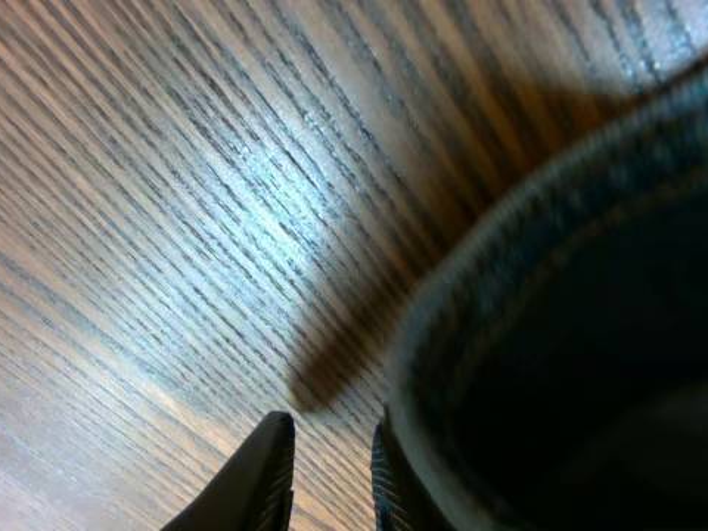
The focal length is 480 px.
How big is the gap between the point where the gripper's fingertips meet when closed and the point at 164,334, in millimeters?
40

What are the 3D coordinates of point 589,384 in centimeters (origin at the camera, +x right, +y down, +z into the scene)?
(3.5, 1.8, 7.3)

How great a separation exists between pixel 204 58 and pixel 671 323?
0.232 feet

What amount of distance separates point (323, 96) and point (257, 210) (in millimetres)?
21

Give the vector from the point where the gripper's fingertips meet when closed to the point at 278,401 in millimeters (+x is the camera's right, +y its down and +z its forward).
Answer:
(-12, -5, 7)

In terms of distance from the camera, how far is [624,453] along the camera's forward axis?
7.7 centimetres

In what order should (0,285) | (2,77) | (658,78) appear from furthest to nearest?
(0,285)
(2,77)
(658,78)

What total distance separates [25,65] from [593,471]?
109 mm

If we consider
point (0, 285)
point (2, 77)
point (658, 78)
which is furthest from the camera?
point (0, 285)

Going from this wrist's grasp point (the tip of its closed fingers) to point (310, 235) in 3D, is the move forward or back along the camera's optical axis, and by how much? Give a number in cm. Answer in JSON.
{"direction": "back", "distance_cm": 2.1}

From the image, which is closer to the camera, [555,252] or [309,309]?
[555,252]

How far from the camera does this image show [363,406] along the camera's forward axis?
9.6cm

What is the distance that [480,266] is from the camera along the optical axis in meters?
0.07

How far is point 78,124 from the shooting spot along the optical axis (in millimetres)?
72

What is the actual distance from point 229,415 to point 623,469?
0.258 feet

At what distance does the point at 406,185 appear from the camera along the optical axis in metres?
0.07

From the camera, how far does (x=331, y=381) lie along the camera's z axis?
0.306 ft

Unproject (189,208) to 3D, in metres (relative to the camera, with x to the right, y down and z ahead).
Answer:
(-0.027, -0.009, 0.077)

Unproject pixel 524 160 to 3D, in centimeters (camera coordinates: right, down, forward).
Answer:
(2.1, -1.3, 5.9)

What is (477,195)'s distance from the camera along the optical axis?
0.209 ft

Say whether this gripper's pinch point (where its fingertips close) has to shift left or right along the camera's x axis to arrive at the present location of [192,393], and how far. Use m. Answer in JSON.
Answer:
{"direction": "left", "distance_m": 0.033}

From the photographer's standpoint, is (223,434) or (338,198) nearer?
(338,198)

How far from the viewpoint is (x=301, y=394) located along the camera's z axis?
0.10 m

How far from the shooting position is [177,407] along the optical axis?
11.3 centimetres

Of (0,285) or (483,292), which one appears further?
(0,285)
